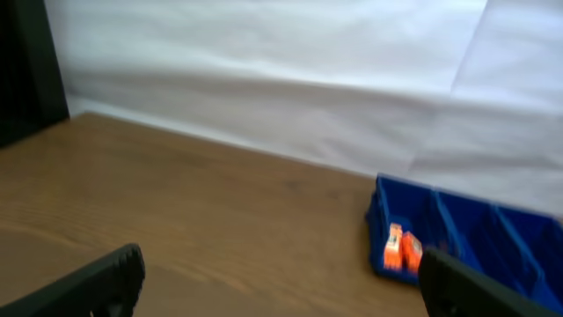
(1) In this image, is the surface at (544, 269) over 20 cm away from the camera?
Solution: yes
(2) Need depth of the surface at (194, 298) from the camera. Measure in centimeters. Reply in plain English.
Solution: Around 34.0 cm.
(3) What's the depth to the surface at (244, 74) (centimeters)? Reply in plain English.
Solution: Depth: 59.9 cm.
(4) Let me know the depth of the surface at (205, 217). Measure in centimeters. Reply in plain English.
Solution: The depth is 46.2 cm.
